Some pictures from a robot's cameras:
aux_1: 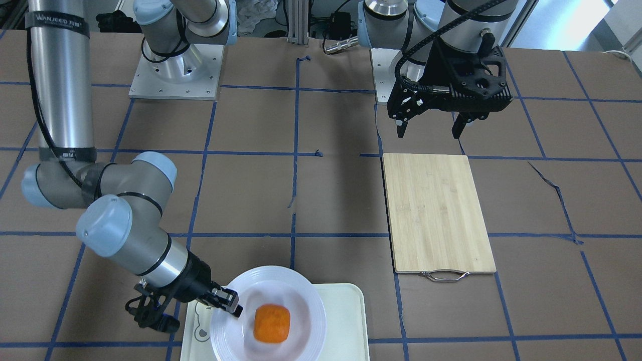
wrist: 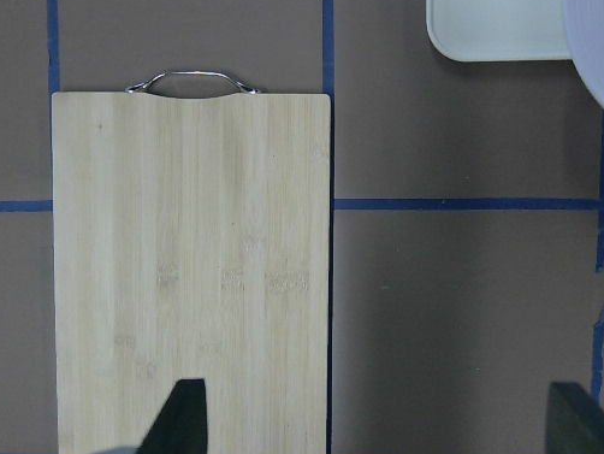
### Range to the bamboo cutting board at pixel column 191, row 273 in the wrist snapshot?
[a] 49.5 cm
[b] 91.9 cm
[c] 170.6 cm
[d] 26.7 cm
[a]

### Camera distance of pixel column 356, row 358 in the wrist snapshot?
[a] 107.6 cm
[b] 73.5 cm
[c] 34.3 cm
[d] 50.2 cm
[d]

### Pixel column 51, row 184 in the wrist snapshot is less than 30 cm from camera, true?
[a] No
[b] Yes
[a]

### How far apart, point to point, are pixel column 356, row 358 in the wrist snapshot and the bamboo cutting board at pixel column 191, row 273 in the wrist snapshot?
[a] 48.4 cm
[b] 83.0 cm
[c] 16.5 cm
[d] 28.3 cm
[c]

